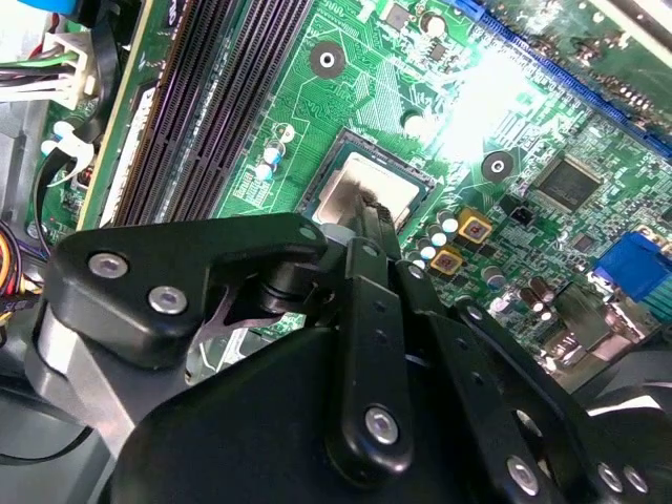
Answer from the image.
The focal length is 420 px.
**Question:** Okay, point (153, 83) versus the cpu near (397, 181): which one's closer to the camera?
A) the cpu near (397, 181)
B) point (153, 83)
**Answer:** B

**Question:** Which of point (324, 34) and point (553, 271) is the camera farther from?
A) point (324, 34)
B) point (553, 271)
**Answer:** B

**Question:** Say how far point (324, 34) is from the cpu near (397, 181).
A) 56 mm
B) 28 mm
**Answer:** A

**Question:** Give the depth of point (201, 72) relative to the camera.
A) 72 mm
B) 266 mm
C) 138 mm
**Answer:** C

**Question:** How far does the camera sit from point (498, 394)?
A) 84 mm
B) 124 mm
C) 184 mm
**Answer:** A

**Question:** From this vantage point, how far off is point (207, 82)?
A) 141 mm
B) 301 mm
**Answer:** A

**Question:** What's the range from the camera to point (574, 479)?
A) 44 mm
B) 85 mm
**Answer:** B

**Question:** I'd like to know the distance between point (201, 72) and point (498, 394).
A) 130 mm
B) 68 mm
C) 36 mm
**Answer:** A

